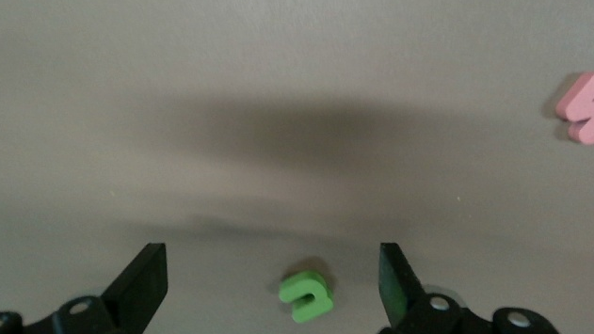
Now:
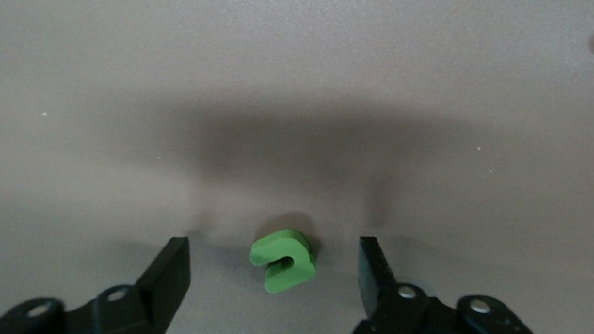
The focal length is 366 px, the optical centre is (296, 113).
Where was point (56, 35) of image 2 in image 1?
[117, 133]
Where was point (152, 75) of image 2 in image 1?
[192, 159]
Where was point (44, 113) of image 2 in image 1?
[111, 192]
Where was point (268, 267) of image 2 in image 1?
[294, 302]
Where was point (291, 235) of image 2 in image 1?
[311, 276]
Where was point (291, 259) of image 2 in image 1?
[312, 295]
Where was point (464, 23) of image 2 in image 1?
[438, 101]
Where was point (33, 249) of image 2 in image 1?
hidden
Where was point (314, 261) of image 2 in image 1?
[332, 295]
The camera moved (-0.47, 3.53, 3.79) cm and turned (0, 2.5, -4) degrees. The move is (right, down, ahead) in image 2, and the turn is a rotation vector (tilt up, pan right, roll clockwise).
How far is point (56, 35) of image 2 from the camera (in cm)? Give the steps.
Match in image 1: (117, 133)
Lens distortion: small
Corrected for the turn = (117, 133) rotated by (0, -2.5, 4) degrees = (96, 120)
Shift in y = 120 - 35 = 85 px
Pixels from centre = 120 - 113 = 7 px
Depth = (focal length * move down - pixels from centre * move ahead) / shift = (366 * 3.53 - 7 * 3.79) / 85 = (1291.98 - 26.53) / 85 = 1265.45 / 85 = 14.9 cm
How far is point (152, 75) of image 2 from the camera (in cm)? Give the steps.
Match in image 1: (192, 159)
Lens distortion: small
Corrected for the turn = (192, 159) rotated by (0, -2.5, 4) degrees = (172, 152)
Shift in y = 152 - 75 = 77 px
Pixels from centre = 152 - 113 = 39 px
Depth = (focal length * move down - pixels from centre * move ahead) / shift = (366 * 3.53 - 39 * 3.79) / 77 = (1291.98 - 147.81) / 77 = 1144.17 / 77 = 14.9 cm
